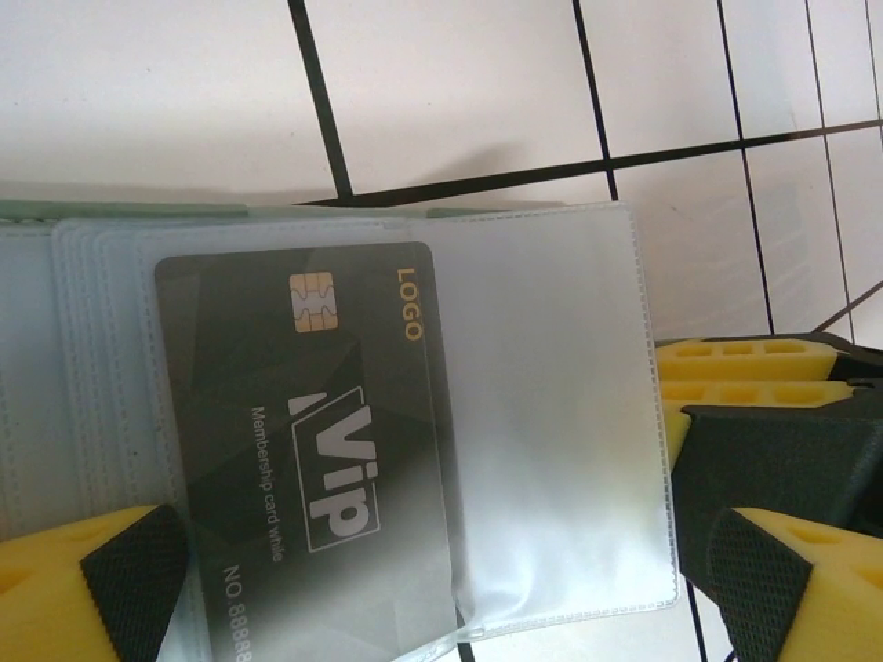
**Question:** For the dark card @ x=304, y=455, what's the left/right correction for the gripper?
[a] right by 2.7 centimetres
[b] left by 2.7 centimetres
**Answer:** b

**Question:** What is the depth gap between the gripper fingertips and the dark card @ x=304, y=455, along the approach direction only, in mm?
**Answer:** 12 millimetres

